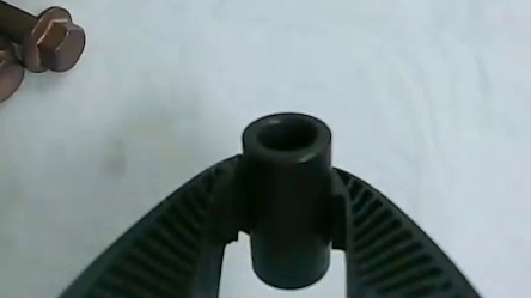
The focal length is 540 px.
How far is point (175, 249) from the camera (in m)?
0.100
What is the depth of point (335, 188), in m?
0.124
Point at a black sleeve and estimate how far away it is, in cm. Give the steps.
Pixel: (287, 198)
Edge pixels: (288, 114), (288, 289)
Size in the image = 289 - 114 = 175 px
Physical size ~ 4.2 cm
Distance from the camera = focal length * physical size / size in the image = 540 * 4.2 / 175 = 13.0 cm
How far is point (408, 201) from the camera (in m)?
0.175
